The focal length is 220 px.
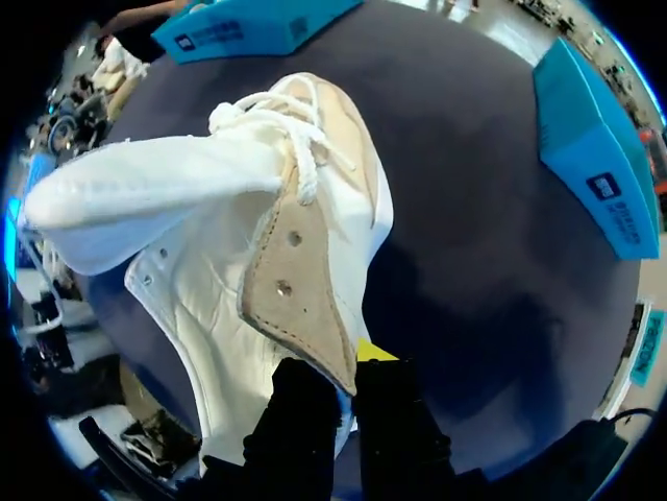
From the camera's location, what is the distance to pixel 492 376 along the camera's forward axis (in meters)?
0.201

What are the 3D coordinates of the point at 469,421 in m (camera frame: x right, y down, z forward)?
(0.164, 0.222, 0.199)

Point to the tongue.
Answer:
(157, 198)

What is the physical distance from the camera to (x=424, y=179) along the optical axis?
0.212 m

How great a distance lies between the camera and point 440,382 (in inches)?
8.08

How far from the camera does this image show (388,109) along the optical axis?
0.711ft

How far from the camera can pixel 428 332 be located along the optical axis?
208 millimetres

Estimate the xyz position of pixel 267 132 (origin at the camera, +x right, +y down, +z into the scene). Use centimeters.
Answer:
(-4.2, -6.4, 9.4)

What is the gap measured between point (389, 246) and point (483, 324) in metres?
0.140

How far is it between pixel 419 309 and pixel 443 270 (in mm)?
46

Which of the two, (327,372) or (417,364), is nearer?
(327,372)

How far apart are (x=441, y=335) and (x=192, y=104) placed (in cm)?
50.1

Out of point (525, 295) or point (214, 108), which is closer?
point (525, 295)

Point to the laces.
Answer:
(281,115)

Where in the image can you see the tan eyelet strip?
(292,282)

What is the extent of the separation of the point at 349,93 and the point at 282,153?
0.204 metres

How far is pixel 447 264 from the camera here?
0.209 m

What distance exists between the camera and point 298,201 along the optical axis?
84mm

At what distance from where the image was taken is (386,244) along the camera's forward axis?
0.213 meters

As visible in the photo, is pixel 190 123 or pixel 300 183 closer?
pixel 300 183
